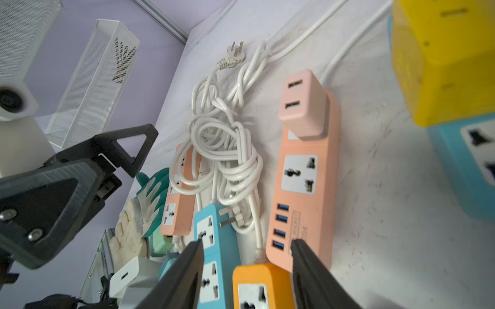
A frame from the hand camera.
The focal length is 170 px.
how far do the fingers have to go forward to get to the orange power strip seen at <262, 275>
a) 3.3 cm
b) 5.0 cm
a
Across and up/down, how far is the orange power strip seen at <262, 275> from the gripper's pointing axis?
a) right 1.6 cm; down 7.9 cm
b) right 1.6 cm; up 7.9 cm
a
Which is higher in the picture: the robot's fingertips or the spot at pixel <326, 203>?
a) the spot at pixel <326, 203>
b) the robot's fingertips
a
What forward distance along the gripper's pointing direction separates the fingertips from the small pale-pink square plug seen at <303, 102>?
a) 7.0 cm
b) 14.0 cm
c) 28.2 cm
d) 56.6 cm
a
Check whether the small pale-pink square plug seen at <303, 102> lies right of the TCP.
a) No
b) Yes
b
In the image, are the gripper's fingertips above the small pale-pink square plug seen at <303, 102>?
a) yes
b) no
b
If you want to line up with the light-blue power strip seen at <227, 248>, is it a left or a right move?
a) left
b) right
a
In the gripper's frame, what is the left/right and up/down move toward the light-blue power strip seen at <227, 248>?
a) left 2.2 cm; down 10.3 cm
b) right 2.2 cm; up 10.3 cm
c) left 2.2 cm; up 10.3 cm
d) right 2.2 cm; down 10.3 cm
a
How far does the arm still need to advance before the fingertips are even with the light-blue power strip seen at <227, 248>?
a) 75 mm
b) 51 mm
a
